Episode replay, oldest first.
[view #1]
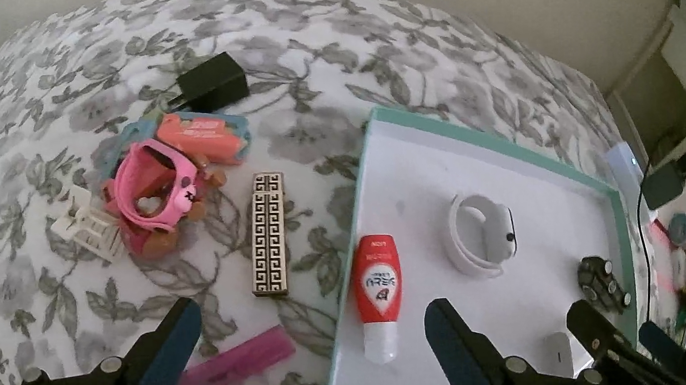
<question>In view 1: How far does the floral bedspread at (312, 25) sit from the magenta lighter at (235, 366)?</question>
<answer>about 343 millimetres</answer>
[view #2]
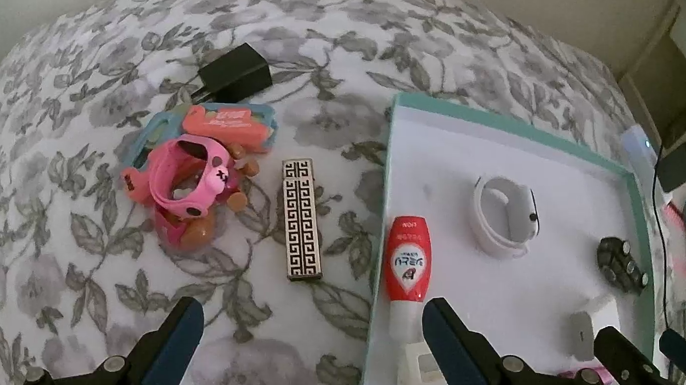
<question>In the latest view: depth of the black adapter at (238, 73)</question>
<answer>about 227 millimetres</answer>
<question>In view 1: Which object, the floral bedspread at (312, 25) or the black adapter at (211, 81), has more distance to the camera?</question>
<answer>the floral bedspread</answer>
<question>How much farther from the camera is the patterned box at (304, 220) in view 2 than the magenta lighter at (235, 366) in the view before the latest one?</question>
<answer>32 millimetres</answer>
